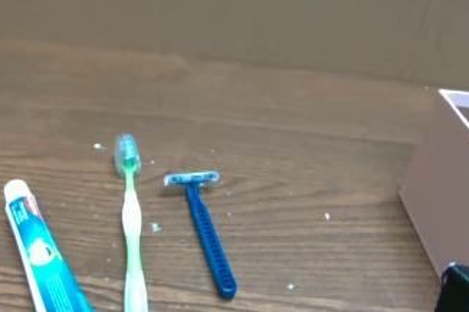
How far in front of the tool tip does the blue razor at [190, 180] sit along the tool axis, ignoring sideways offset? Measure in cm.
About 24.1 cm.

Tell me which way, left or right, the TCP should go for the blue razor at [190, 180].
Left.

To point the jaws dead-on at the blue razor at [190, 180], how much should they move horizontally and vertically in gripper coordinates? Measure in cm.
Left 1.7 cm, down 13.7 cm.

